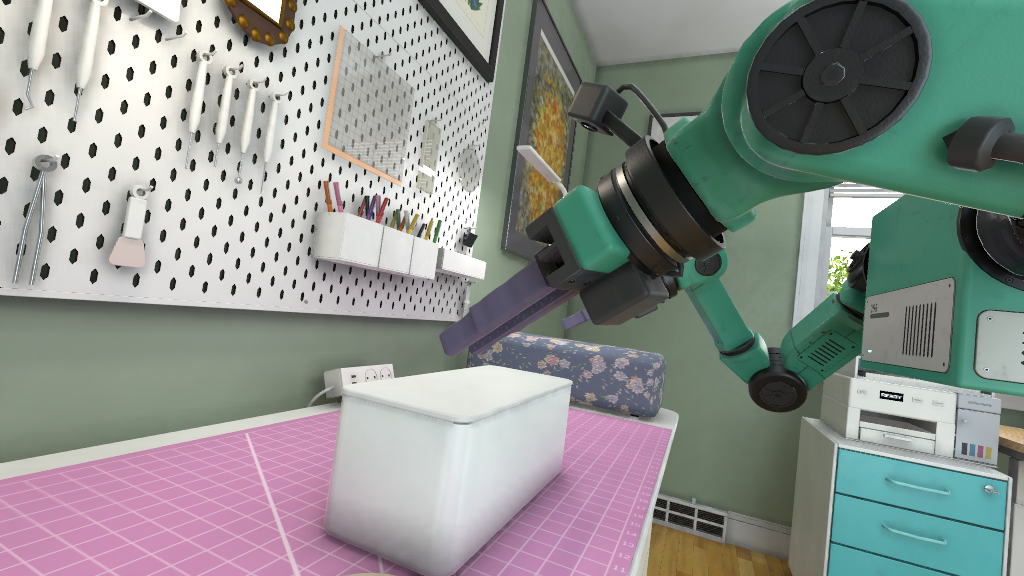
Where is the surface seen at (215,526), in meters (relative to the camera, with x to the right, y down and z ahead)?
(-0.253, 0.204, 0.378)

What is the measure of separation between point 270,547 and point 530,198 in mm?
1507

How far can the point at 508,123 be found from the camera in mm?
1526

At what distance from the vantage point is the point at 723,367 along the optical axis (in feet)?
6.791

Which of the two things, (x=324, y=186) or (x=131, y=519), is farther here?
(x=324, y=186)

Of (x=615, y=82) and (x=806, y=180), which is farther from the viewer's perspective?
(x=615, y=82)

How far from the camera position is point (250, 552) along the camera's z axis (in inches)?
13.70

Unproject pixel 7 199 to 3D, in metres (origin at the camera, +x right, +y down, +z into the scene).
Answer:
(-0.506, -0.089, 0.443)

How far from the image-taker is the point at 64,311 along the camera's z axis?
20.22 inches

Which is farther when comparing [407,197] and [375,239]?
[407,197]

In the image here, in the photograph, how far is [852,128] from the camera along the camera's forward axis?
11.9 centimetres

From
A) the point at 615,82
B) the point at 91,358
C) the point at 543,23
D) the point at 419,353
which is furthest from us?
the point at 615,82

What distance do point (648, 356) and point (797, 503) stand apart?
1262 mm

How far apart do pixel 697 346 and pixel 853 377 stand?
2.288 ft

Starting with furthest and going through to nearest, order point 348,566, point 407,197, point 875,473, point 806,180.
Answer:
point 875,473
point 407,197
point 348,566
point 806,180

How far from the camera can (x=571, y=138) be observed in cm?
213.0

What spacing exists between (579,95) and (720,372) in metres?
2.100

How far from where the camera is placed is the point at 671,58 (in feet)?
7.566

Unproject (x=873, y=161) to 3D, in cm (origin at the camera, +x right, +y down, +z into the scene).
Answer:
(9.8, -3.4, 12.0)

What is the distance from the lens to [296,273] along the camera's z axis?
76.3 cm

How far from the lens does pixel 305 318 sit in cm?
82.6

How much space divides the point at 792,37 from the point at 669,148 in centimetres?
7.9

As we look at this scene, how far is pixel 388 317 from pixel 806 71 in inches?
37.62
